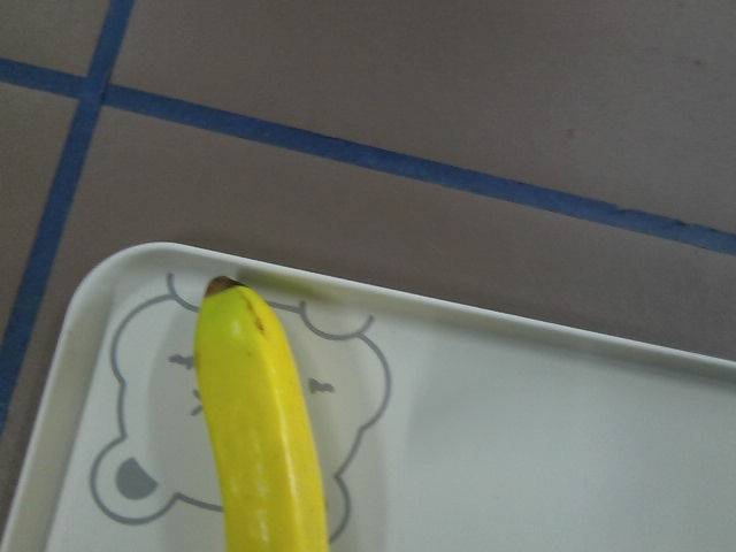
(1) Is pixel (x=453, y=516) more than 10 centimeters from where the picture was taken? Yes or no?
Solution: Yes.
